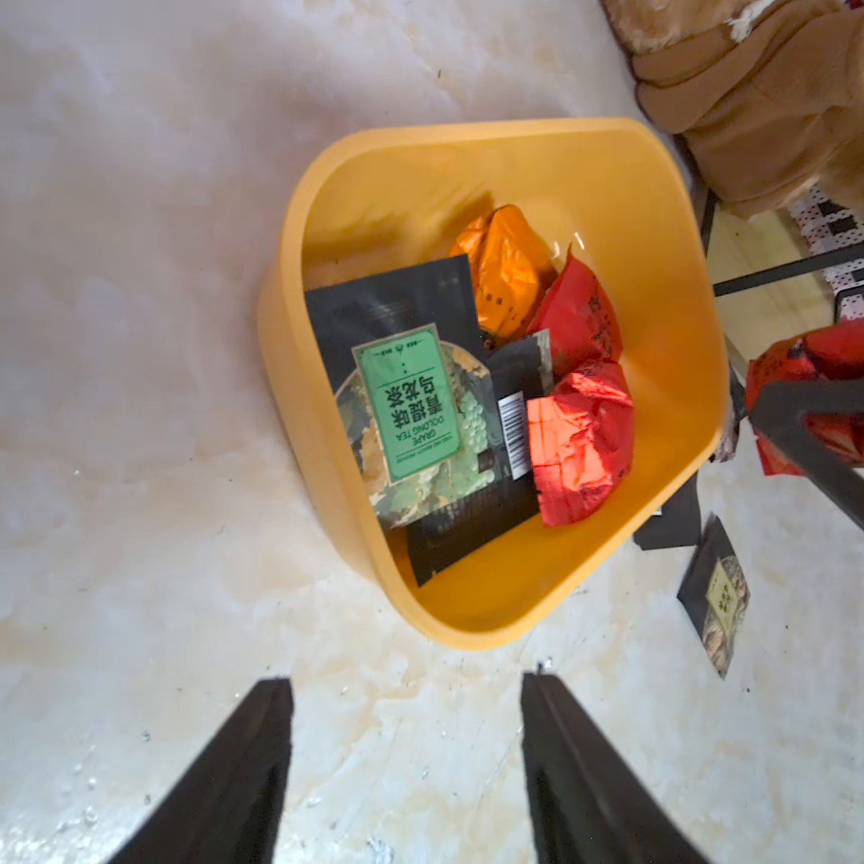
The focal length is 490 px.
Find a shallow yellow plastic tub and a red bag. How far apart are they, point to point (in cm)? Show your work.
Shallow yellow plastic tub: pixel (390, 193), depth ≈ 18.7 cm
Red bag: pixel (582, 418), depth ≈ 21.2 cm
Gap in the image plane ≈ 11.6 cm
Depth gap = 21.2 - 18.7 = 2.5 cm
Total distance = sqrt(gap in the image plane^2 + depth gap^2) = sqrt(11.6^2 + 2.5^2) = 11.9 cm
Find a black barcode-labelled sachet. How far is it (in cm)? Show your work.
Position in the image: (510, 406)
Edge pixels: (509, 395), (524, 474)
Span in pixels = sqrt((524 - 509)^2 + (474 - 395)^2) = 80 px
Real span ≈ 3.5 cm
Distance from the camera = focal length * real span / span in pixels = 490 * 3.5 / 80 = 21.4 cm
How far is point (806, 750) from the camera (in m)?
0.448
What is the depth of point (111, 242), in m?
0.166
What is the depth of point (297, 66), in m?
0.210
